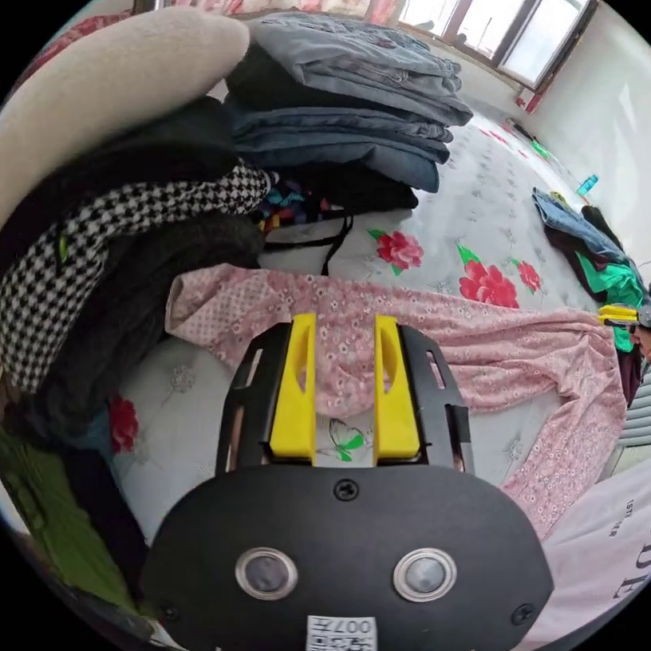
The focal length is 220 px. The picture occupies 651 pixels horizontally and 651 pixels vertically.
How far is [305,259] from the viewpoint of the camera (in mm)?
282

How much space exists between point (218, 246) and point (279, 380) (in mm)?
176

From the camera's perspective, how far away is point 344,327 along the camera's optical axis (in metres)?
0.256

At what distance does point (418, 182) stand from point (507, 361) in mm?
283

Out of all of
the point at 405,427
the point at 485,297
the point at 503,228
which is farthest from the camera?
the point at 503,228

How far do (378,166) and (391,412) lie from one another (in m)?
0.275

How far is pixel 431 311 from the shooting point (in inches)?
10.71

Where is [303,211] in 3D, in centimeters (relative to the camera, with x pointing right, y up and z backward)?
(-3.3, 15.8, -28.9)

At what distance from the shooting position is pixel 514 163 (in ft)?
1.767

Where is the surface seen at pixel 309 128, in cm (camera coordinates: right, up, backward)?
(-2.1, 18.8, -16.7)

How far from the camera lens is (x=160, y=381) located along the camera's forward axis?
214 mm

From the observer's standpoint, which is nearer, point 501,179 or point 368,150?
point 368,150

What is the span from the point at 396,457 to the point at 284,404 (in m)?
0.042

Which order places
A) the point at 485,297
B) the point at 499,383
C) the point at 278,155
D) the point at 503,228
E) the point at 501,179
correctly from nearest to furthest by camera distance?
the point at 278,155 → the point at 499,383 → the point at 485,297 → the point at 503,228 → the point at 501,179

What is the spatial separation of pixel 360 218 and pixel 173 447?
0.388 m

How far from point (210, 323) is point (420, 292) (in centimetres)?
25.9

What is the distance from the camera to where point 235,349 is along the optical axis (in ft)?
0.755

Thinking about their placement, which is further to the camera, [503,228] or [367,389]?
[503,228]

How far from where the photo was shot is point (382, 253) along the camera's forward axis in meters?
0.299

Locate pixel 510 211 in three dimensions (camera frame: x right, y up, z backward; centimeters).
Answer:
(45.4, 28.3, -39.1)

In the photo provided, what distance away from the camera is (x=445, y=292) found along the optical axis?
0.288 m

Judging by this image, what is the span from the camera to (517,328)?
0.271 metres
